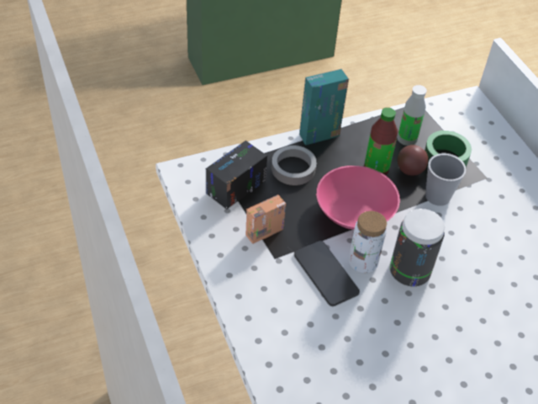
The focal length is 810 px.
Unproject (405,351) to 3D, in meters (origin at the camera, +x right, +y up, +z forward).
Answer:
(0.253, -0.277, 1.501)

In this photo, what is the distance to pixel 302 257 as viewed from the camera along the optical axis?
5.323ft

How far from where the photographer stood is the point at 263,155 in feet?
5.591

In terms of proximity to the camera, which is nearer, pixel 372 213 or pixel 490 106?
pixel 372 213

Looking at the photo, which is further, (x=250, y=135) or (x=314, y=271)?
(x=250, y=135)

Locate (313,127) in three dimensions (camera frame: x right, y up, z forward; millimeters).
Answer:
(99, 166, 1809)

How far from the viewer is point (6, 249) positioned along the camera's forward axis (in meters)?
2.764

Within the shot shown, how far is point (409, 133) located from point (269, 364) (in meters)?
0.660

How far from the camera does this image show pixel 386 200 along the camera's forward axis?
1717mm

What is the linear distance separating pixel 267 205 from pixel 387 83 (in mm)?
1967

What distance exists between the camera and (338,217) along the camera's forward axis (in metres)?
1.700

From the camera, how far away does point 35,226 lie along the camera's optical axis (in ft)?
9.301

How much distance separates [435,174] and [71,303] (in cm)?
139.3

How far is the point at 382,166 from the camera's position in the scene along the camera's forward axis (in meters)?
1.761

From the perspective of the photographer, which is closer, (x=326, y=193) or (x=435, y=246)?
(x=435, y=246)

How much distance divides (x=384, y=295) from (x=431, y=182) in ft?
0.913

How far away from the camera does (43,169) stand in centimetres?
301.5

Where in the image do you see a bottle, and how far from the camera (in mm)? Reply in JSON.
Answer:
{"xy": [413, 116], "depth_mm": 1793}
